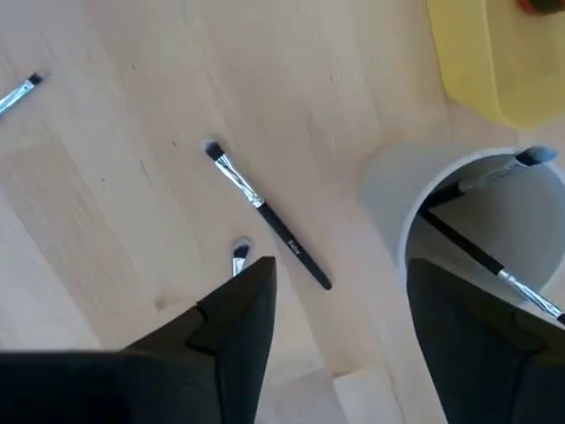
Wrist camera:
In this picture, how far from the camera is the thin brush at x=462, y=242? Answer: Approximately 0.197 m
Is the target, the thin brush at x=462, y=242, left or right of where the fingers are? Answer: Right
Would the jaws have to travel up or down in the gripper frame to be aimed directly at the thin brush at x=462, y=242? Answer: Down
